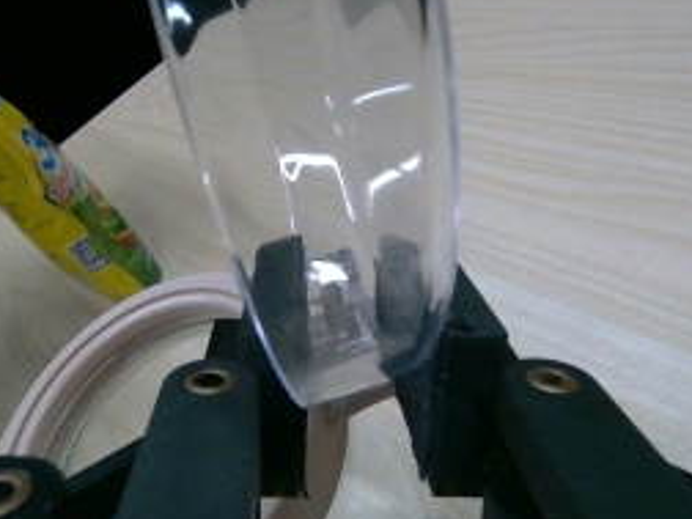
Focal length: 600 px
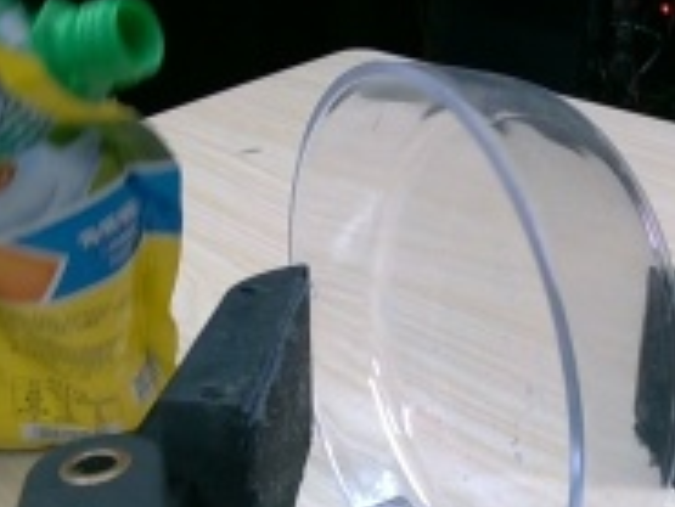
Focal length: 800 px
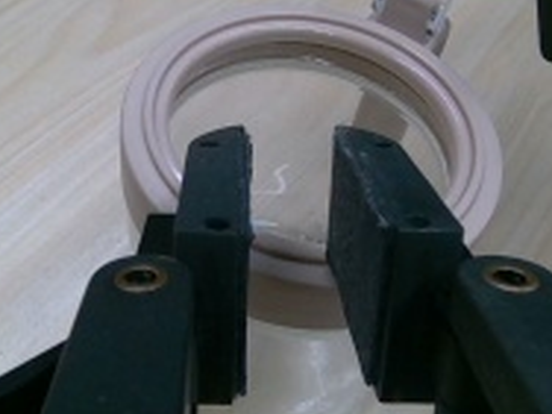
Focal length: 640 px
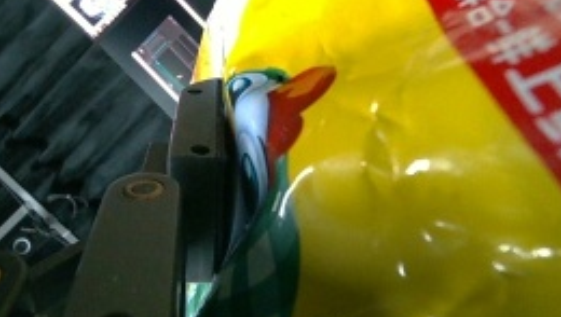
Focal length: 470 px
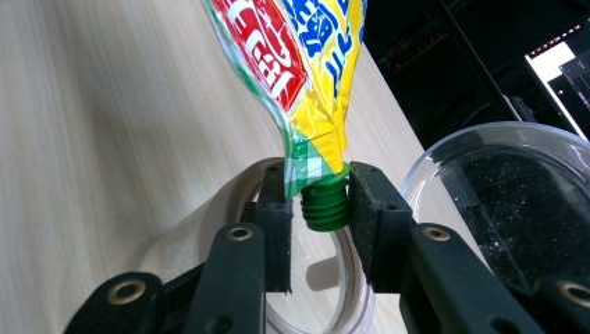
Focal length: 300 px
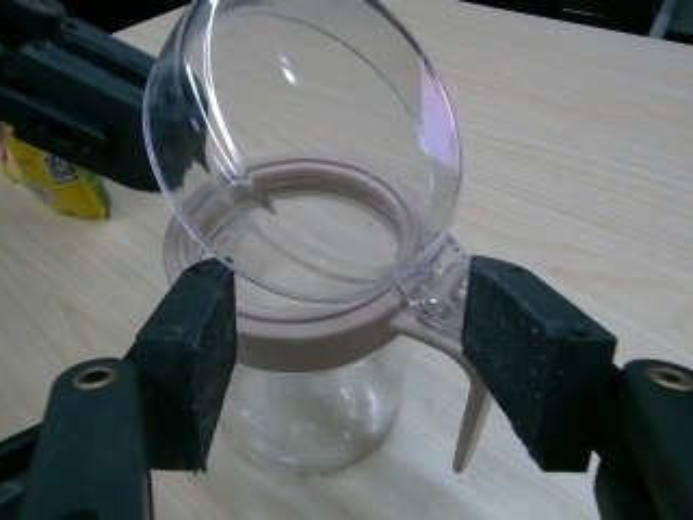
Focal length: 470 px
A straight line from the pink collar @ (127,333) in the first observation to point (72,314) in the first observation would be 18 centimetres long.
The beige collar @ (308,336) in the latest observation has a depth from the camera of 12 centimetres.
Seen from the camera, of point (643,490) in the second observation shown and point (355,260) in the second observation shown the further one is point (355,260) in the second observation shown.
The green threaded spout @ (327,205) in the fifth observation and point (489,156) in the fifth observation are 9 centimetres apart.
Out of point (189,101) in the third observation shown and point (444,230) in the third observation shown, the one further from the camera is point (189,101) in the third observation shown.
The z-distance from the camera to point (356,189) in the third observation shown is 9 centimetres.
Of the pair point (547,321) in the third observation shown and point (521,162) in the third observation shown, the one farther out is point (521,162) in the third observation shown.
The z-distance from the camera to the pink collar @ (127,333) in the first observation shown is 16 centimetres.
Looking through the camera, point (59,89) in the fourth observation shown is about 225 centimetres away.
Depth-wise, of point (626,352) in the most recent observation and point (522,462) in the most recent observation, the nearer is point (522,462) in the most recent observation.
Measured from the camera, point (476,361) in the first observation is 8 centimetres away.
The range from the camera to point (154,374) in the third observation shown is 6 centimetres.
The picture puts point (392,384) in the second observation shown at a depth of 14 centimetres.
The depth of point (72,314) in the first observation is 32 centimetres.
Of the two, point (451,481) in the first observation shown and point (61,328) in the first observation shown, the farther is point (61,328) in the first observation shown.
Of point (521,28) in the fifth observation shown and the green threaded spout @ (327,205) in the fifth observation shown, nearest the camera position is the green threaded spout @ (327,205) in the fifth observation shown.
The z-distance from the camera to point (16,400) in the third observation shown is 7 centimetres.
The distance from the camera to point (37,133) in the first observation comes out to 26 centimetres.
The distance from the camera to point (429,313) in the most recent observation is 11 centimetres.
